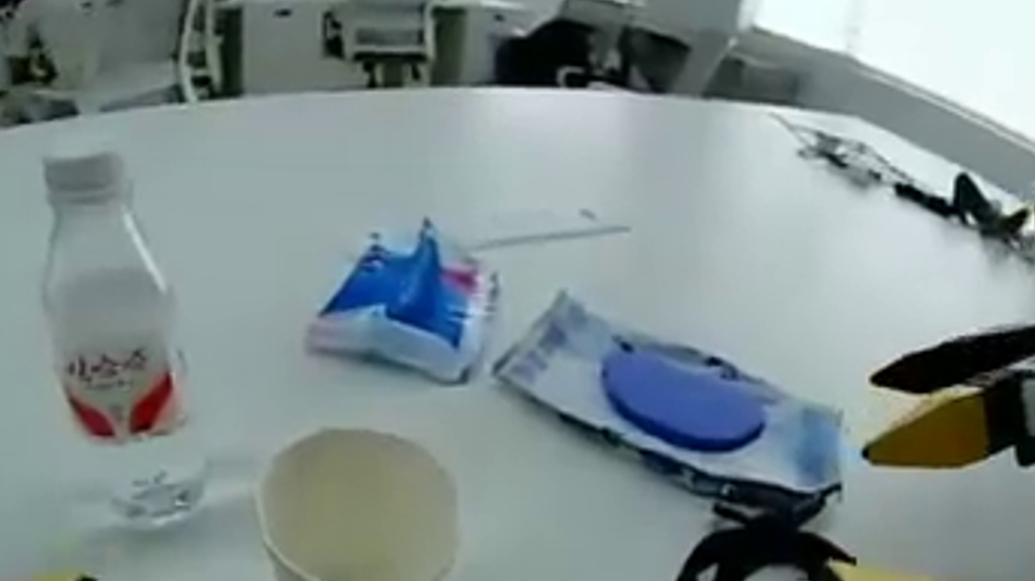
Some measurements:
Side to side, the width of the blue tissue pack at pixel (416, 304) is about 110 millimeters.
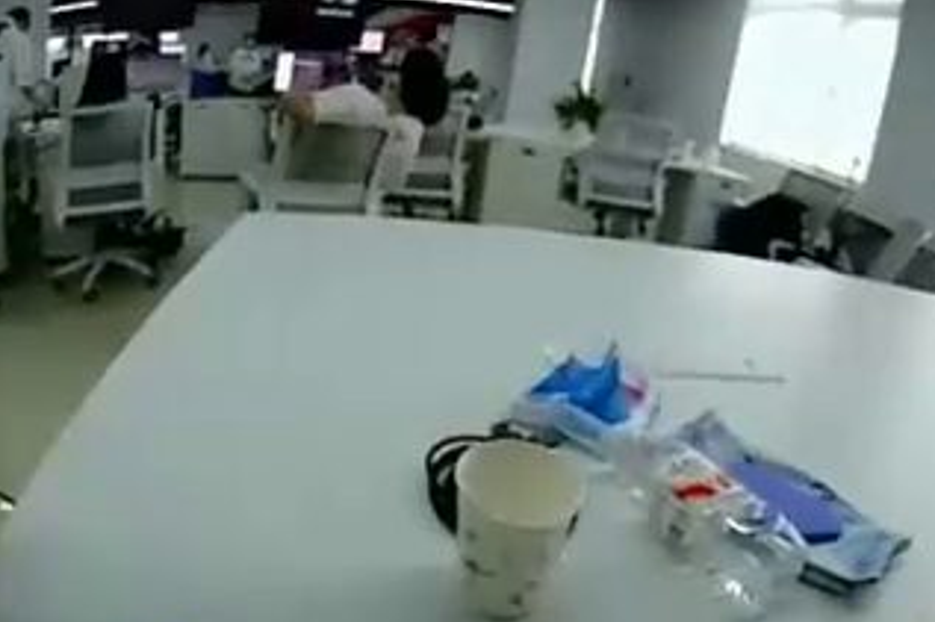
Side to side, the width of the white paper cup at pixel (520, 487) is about 58 millimeters.
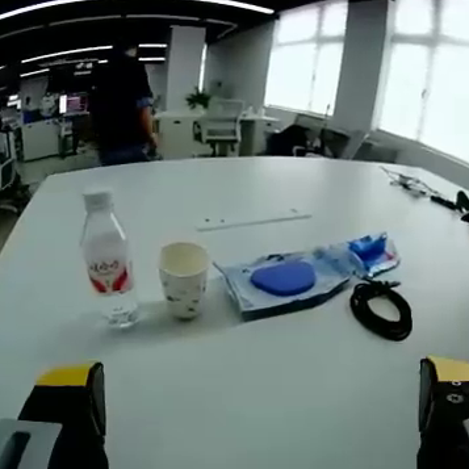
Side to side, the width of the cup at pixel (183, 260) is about 54 millimeters.
